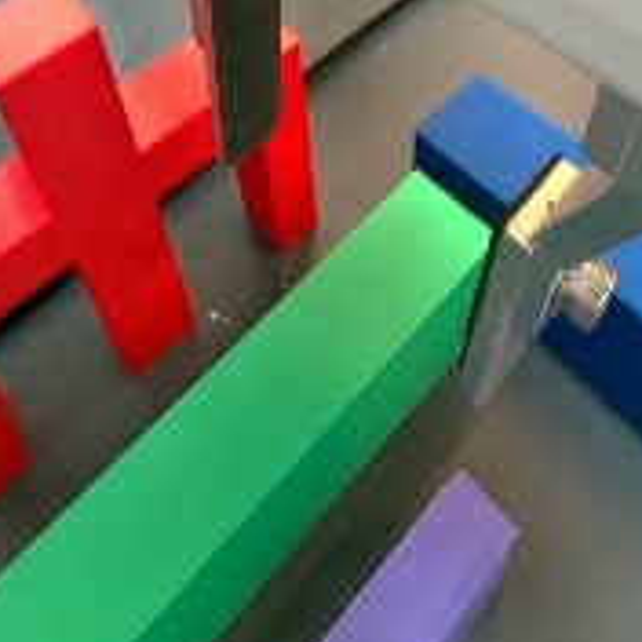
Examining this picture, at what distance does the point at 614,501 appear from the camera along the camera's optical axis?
0.182m

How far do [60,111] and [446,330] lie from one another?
129mm

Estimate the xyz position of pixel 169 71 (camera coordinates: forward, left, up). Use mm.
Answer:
(197, 52, 64)

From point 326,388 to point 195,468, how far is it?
0.041m

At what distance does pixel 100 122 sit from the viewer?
166 millimetres

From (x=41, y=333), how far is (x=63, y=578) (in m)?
0.111

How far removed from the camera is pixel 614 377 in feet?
0.624

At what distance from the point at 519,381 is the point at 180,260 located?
14.4 cm

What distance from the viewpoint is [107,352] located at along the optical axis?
0.229m

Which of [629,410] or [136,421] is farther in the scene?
[136,421]

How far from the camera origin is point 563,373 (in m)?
0.206

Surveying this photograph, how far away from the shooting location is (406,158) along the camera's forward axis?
0.874 ft

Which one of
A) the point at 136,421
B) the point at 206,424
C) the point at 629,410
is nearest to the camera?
the point at 206,424

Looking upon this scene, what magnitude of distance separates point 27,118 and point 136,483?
79 millimetres

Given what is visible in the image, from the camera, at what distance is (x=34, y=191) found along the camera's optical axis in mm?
176

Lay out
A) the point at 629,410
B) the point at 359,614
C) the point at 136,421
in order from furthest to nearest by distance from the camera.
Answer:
the point at 136,421 > the point at 629,410 > the point at 359,614

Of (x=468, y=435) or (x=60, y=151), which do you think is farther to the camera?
(x=468, y=435)

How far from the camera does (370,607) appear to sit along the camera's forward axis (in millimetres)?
144

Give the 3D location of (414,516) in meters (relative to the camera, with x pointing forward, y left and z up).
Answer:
(0.186, -0.031, -0.048)

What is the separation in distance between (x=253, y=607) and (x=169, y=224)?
139mm

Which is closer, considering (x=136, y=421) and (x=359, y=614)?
(x=359, y=614)

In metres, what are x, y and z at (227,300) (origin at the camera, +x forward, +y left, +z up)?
(0.236, 0.038, 0.006)

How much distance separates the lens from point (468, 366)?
0.139 metres
